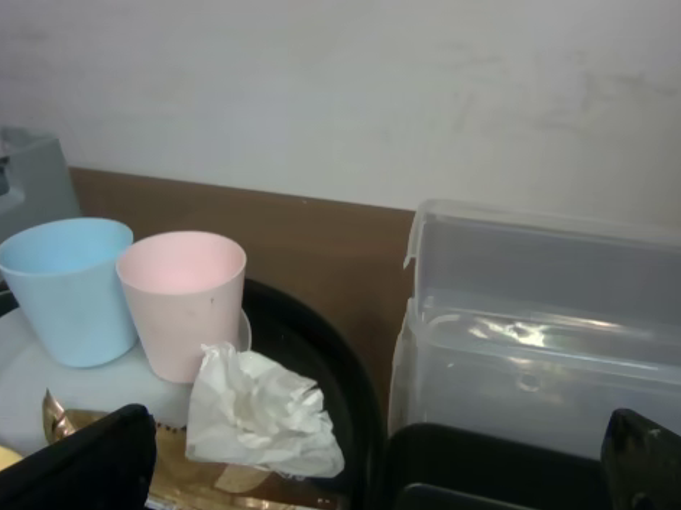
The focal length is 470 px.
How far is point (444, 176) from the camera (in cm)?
60.3
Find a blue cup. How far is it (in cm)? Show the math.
Pixel: (57, 259)
Opposite edges: (62, 220), (67, 365)
Apparent span = √((67 − 62)² + (365 − 220)²) = 145 px
Real span ≈ 9.9 cm
Depth = focal length × real span ÷ apparent span = 470 × 9.9 ÷ 145 = 32.1 cm
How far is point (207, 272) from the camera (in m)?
0.321
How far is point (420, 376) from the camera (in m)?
0.247
